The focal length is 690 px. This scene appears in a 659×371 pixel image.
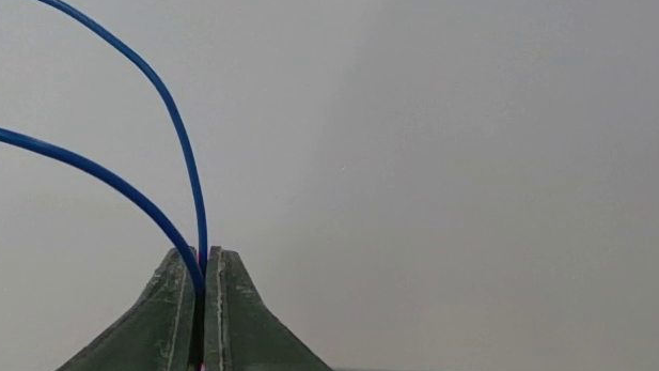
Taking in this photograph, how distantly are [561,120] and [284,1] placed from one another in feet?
0.629

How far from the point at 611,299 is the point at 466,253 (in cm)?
10.9

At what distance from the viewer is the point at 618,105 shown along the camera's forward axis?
47.0 centimetres

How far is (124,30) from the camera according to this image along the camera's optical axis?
0.425 m

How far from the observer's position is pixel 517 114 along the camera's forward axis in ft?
1.536

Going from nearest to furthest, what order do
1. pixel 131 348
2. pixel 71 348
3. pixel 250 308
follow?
pixel 131 348, pixel 250 308, pixel 71 348

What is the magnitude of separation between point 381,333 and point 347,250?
74 millimetres

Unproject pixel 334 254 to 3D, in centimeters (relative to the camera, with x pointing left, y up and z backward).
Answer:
(-0.2, -4.9, -49.9)

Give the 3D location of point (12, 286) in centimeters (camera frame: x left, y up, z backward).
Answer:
(24.1, -7.7, -49.0)

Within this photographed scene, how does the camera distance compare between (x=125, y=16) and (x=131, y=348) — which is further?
(x=125, y=16)

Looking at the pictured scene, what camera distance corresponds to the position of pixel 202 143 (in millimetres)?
460

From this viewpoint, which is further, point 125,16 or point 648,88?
point 648,88

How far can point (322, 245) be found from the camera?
495 mm

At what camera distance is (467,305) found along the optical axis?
1.711ft

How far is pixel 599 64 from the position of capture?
1.505 feet

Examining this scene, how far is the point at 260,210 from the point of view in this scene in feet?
1.580

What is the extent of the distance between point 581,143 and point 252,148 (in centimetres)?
21.1
